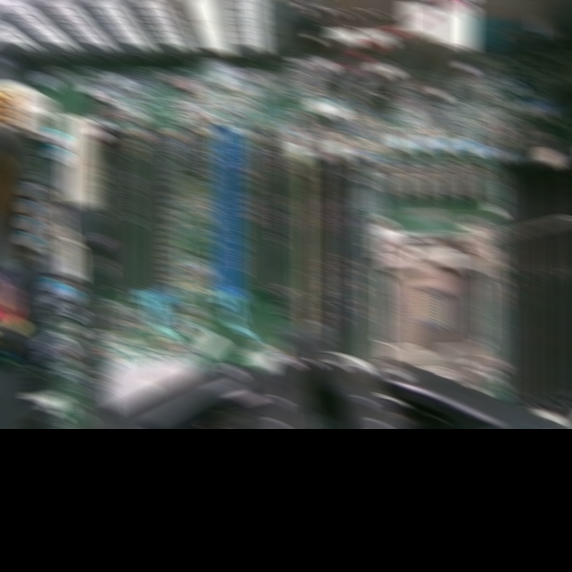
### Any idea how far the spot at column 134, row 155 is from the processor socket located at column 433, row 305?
19.1 centimeters

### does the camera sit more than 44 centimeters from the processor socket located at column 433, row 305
no

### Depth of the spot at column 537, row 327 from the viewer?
20.2 centimeters

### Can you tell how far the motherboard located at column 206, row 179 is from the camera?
20.1 centimeters

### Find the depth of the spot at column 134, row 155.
20.1 centimeters

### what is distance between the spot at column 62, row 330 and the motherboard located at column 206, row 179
11.9 centimeters

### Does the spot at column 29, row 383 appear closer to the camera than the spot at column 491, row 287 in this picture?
yes

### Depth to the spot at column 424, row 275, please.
20.0 centimeters

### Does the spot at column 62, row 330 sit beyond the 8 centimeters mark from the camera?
yes

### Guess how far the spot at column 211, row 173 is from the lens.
20.2 centimeters

